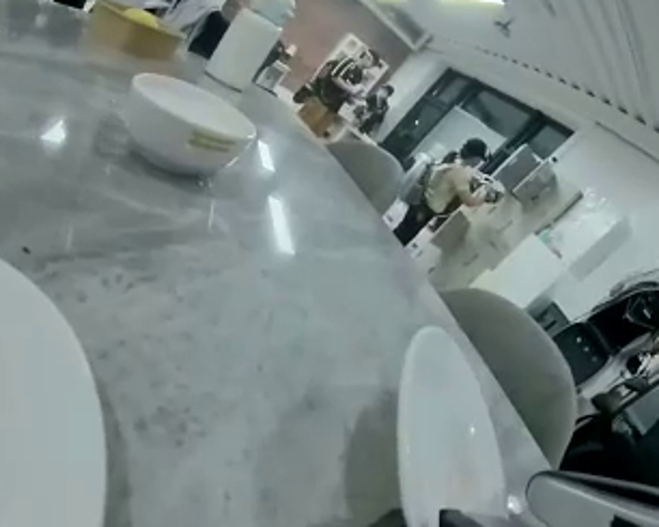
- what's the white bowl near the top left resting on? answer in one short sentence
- it's resting on a shiny grey marbled tabletop.
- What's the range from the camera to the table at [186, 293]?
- Roughly 17.1 centimeters.
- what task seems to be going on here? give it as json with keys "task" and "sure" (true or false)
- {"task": "handling or moving white dishes on a table", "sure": false}
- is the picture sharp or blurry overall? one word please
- blurry
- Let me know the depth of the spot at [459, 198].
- Roughly 281.0 centimeters.
